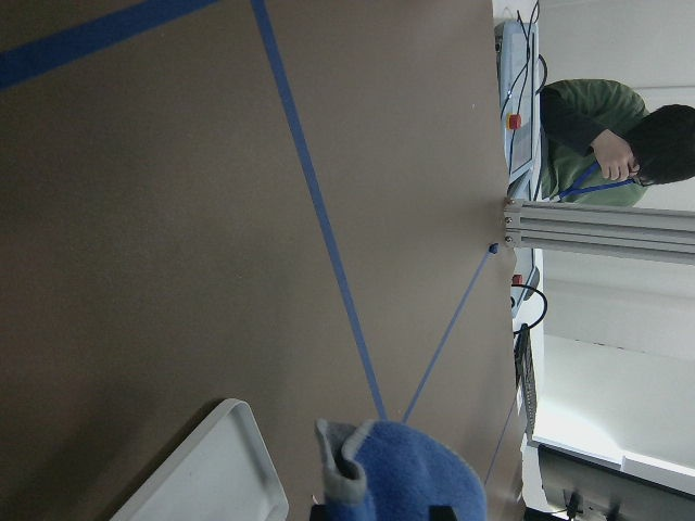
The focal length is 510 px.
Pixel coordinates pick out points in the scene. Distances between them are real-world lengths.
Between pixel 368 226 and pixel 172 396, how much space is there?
8.09 inches

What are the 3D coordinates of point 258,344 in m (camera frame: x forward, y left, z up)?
(0.301, 0.053, -0.048)

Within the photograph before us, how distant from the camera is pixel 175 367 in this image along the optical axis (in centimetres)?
25.2

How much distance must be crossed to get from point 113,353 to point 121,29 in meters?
0.144

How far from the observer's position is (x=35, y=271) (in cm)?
19.5

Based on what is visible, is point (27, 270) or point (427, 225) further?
point (427, 225)

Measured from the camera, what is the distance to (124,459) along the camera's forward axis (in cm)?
23.0

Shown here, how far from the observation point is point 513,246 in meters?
0.758

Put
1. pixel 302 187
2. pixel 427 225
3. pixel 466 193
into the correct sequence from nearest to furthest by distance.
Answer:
pixel 302 187
pixel 427 225
pixel 466 193

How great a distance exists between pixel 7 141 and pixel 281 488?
234 millimetres

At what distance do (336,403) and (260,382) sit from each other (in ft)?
0.274

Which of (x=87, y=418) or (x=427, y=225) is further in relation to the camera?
(x=427, y=225)

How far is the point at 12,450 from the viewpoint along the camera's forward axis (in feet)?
0.626

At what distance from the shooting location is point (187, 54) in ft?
0.808

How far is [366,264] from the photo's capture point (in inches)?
15.73

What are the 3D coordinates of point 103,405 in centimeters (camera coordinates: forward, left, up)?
(22.2, 10.7, -6.2)

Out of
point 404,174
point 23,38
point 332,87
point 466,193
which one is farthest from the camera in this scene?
point 466,193

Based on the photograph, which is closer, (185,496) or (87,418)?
(87,418)

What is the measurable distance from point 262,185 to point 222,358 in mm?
102

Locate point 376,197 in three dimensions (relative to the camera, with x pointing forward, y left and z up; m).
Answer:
(0.408, -0.023, 0.054)

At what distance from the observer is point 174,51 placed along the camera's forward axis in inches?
9.42

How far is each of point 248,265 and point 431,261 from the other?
0.866 feet

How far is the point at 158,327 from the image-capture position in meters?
0.243
